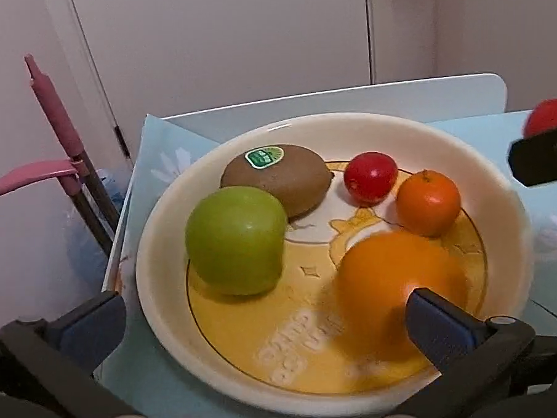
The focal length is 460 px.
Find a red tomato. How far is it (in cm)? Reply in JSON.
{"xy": [368, 176], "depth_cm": 25.9}
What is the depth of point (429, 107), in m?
0.322
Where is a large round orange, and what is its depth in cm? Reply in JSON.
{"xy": [382, 268], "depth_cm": 17.5}
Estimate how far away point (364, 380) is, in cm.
18.6
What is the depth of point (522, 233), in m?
0.199
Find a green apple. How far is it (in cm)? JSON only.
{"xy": [235, 229], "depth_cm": 20.9}
